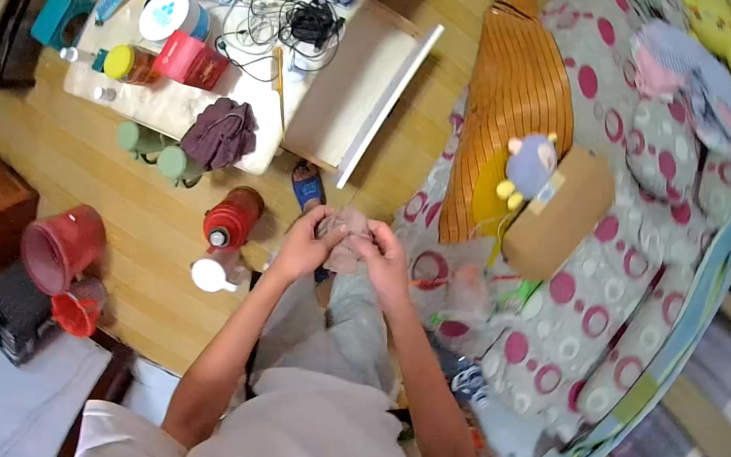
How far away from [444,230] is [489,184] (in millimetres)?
187

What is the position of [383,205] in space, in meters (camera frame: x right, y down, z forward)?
(0.070, -0.093, 1.219)

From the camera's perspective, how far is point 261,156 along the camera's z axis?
24.83 inches

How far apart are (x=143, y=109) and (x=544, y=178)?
105.0 centimetres

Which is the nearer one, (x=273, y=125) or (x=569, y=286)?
(x=273, y=125)

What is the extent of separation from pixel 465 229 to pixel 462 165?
0.19m

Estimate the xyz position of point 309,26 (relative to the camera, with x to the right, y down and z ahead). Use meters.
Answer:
(-0.114, -0.433, 0.545)

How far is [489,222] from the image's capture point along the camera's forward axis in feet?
2.75

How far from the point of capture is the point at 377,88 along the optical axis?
0.93 meters

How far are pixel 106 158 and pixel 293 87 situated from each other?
1.05 meters

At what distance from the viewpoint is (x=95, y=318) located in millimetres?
1031

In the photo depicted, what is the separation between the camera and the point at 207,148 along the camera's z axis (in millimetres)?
572

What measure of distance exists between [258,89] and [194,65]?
0.19 metres

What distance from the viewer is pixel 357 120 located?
3.118 feet

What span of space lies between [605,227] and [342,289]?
0.87 m

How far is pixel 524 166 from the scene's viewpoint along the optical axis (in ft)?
2.44

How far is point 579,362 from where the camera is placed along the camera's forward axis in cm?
78.3

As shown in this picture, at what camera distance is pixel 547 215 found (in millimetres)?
807

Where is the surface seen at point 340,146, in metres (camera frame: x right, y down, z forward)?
(-0.079, -0.264, 0.958)
